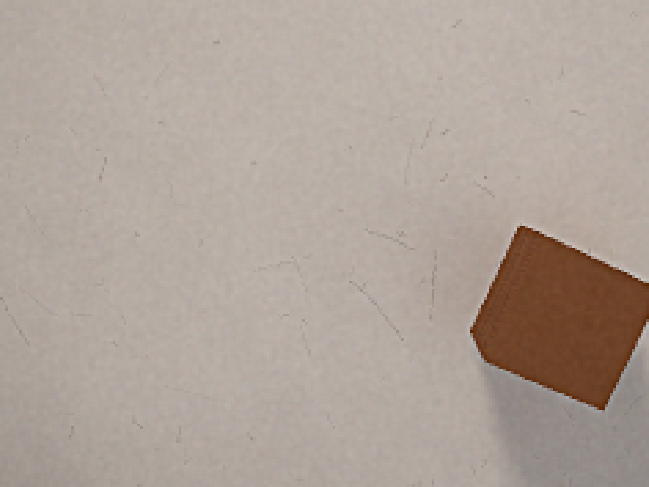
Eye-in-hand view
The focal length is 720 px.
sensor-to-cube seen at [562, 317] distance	0.181 m
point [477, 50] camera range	0.213 m
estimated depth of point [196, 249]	0.227 m
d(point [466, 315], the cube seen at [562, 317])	0.044 m
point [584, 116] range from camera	0.211 m
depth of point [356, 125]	0.218 m
